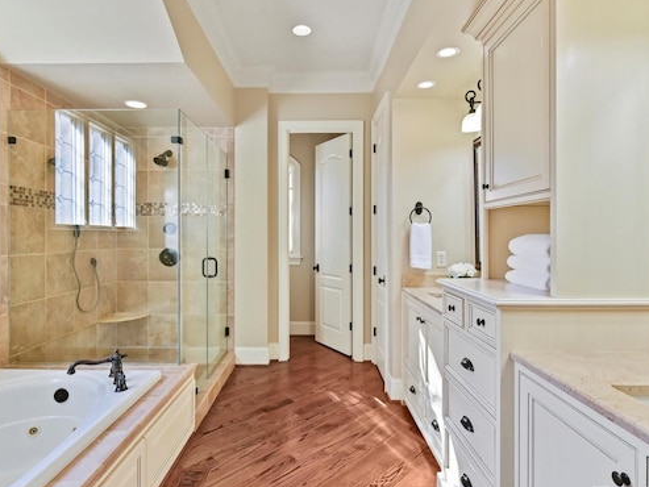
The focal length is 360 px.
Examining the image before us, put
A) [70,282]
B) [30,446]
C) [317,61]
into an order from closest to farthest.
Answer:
[30,446] < [70,282] < [317,61]

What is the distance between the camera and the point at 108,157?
8.87 ft

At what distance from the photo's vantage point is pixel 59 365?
2108 mm

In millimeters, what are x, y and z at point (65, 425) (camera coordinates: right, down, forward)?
(-1223, 858, 1631)

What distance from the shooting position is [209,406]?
2.51m

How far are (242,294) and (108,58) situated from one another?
2.13m

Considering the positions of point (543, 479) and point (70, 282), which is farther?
point (70, 282)

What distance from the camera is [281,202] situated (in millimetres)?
3466

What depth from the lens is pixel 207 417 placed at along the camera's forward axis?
7.82 ft

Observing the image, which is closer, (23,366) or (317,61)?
(23,366)

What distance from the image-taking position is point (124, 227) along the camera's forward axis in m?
2.82

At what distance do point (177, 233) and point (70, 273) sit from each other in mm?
789

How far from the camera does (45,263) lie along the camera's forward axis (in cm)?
227

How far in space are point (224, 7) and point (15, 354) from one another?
2.56 m

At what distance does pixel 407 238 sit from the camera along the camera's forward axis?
108 inches

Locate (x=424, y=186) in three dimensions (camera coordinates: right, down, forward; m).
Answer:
(0.74, -0.43, 2.73)

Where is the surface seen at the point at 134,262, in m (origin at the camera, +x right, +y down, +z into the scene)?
(-1.55, 0.15, 2.86)

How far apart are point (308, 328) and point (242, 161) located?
2.26 m

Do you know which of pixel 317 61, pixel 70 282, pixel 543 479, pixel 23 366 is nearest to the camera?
pixel 543 479

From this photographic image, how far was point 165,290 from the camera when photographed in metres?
2.80

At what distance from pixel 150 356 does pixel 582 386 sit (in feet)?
8.92

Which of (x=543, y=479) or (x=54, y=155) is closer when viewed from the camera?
(x=543, y=479)

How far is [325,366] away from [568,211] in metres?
2.63
